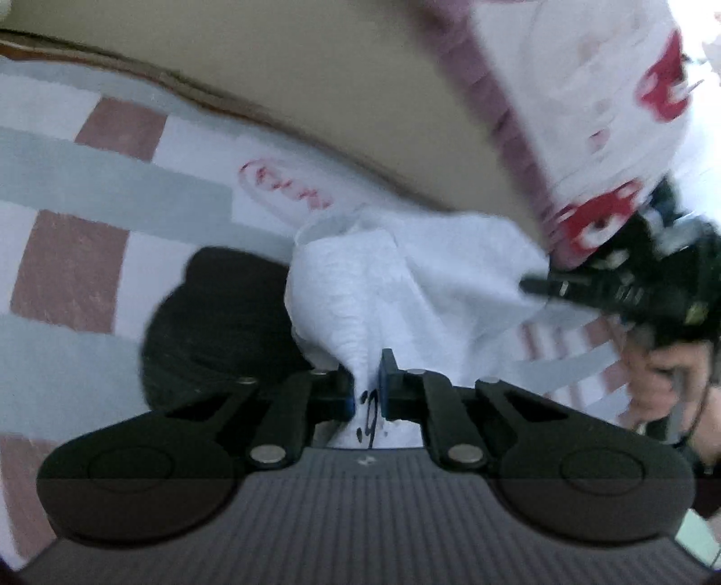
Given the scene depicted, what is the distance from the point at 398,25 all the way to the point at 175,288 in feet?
0.97

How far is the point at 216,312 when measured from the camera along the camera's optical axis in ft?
0.61

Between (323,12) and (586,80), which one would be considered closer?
(323,12)

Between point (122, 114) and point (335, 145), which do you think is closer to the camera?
point (122, 114)

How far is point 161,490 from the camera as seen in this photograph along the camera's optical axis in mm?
43

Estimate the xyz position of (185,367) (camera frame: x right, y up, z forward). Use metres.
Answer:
(-0.096, -0.046, 0.159)

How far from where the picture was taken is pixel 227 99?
0.28 meters

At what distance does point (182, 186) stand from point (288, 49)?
0.560 ft

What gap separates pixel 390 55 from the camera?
0.916 ft

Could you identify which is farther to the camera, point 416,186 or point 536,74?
point 416,186

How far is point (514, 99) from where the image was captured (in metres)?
0.33

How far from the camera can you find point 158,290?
167 mm

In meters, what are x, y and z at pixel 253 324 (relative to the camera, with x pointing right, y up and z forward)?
(-0.069, -0.026, 0.201)

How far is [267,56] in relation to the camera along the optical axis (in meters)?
0.26

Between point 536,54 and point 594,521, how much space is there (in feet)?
1.37

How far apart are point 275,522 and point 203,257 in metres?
0.19

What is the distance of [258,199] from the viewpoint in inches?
9.98

